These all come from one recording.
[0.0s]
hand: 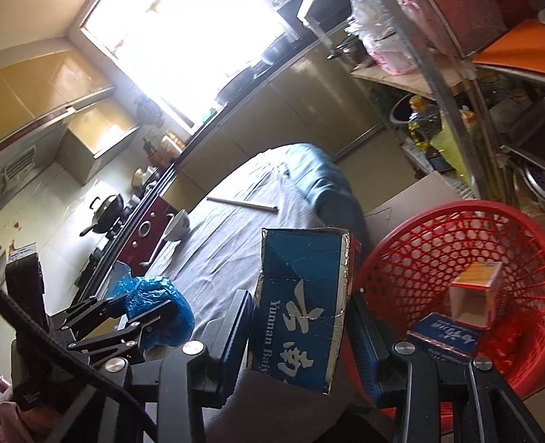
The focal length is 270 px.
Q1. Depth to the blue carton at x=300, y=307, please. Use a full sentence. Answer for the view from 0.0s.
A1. The depth of the blue carton at x=300, y=307 is 0.3 ft.

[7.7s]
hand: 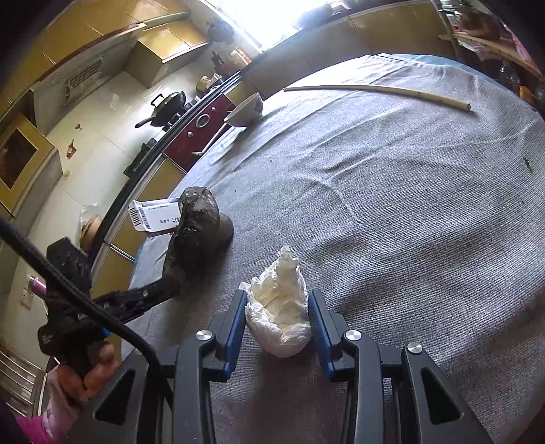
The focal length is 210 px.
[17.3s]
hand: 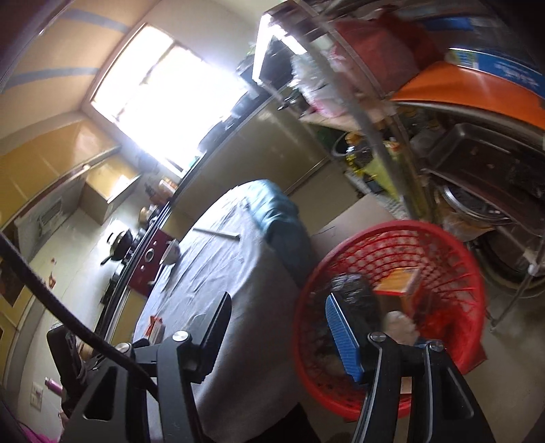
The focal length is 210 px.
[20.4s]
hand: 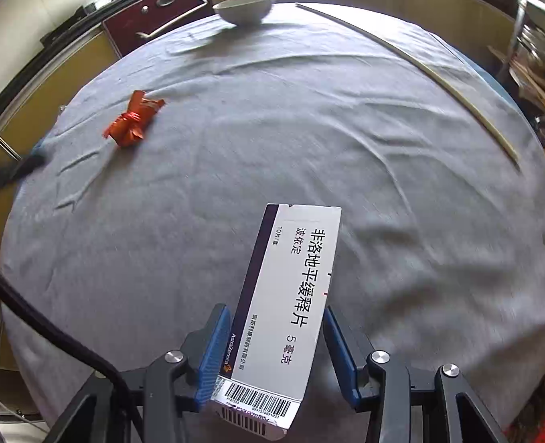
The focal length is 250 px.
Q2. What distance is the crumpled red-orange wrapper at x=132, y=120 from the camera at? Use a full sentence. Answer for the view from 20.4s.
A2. The camera is separated from the crumpled red-orange wrapper at x=132, y=120 by 0.7 ft.

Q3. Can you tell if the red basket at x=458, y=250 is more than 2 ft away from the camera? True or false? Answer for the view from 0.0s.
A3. False

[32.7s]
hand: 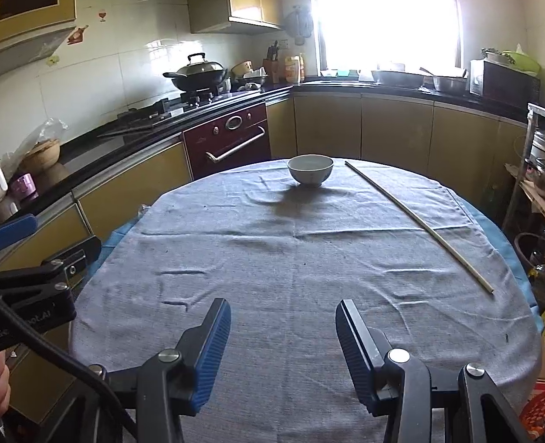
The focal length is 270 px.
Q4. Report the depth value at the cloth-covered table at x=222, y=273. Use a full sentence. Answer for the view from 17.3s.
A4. The camera is separated from the cloth-covered table at x=222, y=273 by 1.3 ft.

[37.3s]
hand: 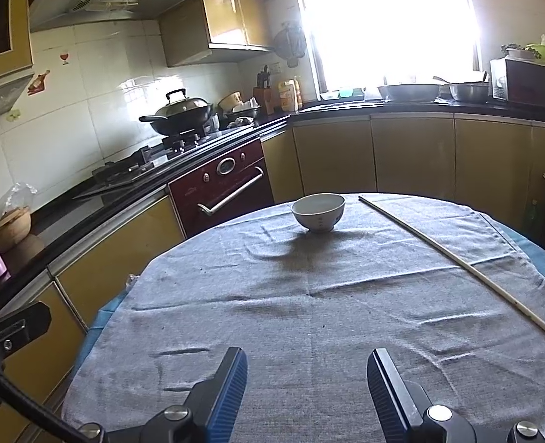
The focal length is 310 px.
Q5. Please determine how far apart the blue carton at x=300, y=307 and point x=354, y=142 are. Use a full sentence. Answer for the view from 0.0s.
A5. The Euclidean distance from the blue carton at x=300, y=307 to point x=354, y=142 measures 5.6 ft.

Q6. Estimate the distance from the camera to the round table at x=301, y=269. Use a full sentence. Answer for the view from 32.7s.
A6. The round table at x=301, y=269 has a depth from the camera of 1.4 ft.

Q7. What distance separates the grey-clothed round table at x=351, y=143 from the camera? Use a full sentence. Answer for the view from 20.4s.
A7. Seen from the camera, the grey-clothed round table at x=351, y=143 lies at a depth of 0.6 ft.

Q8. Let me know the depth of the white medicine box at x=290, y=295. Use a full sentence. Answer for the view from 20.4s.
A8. The distance from the camera to the white medicine box at x=290, y=295 is 0.4 ft.

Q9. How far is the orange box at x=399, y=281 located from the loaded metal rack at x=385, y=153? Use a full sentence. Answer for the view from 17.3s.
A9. The distance separating the orange box at x=399, y=281 and the loaded metal rack at x=385, y=153 is roughly 0.9 ft.

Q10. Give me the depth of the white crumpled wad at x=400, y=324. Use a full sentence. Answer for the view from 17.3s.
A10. The camera depth at the white crumpled wad at x=400, y=324 is 0.7 ft.

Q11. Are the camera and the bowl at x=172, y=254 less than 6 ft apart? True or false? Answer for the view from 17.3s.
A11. True

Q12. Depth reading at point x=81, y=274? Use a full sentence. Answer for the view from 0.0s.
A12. The photo places point x=81, y=274 at a depth of 3.7 ft.

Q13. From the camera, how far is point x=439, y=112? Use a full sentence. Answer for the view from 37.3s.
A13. Seen from the camera, point x=439, y=112 lies at a depth of 4.2 ft.

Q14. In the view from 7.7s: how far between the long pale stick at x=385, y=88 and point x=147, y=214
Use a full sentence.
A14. The straight-line distance between the long pale stick at x=385, y=88 and point x=147, y=214 is 1.2 ft.

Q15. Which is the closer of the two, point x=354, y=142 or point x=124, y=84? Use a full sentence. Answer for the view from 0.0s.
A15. Looking at point x=354, y=142 and point x=124, y=84, what sits nearer the lens is point x=354, y=142.

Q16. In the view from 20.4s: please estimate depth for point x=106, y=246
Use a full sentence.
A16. The distance from the camera to point x=106, y=246 comes out to 0.6 ft.

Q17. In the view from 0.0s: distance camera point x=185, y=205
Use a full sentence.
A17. Relative to the camera, point x=185, y=205 sits at a depth of 5.5 ft.

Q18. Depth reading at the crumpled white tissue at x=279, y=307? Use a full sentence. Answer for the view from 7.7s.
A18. As far as I can tell, the crumpled white tissue at x=279, y=307 is 0.4 ft from the camera.

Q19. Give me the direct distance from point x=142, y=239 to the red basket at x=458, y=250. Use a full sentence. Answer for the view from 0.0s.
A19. Measured point to point, point x=142, y=239 and the red basket at x=458, y=250 are 4.3 ft apart.

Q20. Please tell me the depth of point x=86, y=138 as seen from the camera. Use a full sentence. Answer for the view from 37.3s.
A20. The camera sees point x=86, y=138 at a depth of 3.7 ft.

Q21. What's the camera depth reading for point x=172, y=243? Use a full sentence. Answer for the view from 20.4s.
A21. As far as I can tell, point x=172, y=243 is 0.5 ft from the camera.

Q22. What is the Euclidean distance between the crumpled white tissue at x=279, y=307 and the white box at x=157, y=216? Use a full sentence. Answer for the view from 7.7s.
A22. The crumpled white tissue at x=279, y=307 and the white box at x=157, y=216 sit about 0.7 ft from each other.

